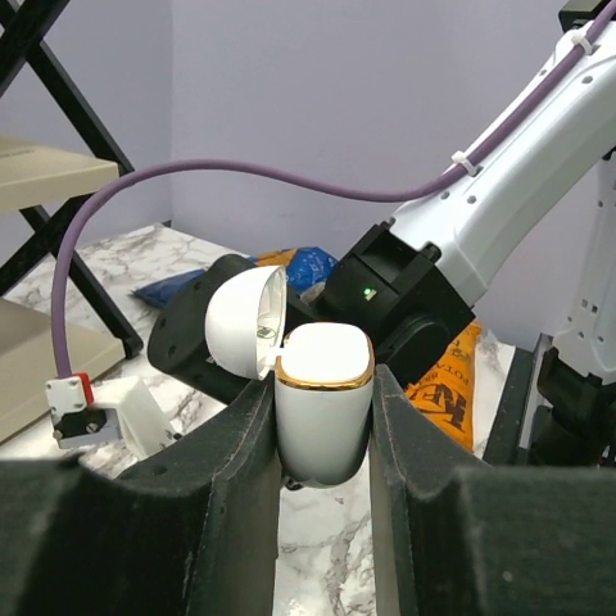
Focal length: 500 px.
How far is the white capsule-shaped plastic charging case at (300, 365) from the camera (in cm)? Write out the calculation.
Actual size ≈ 5.4 cm
Endpoints: (241, 273), (362, 459)
Apparent size = √((362 - 241)² + (459 - 273)²) = 222 px
Depth = focal length · actual size / apparent size = 500 · 5.4 / 222 = 12.2 cm
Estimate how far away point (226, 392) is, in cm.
25.7
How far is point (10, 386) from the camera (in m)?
0.480
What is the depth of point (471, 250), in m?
0.288
